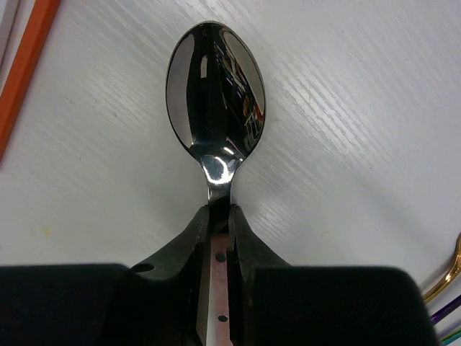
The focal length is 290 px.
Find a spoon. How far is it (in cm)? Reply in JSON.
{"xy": [215, 88], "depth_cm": 11.6}
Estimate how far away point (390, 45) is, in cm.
11.9
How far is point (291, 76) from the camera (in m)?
0.124
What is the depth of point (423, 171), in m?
0.140
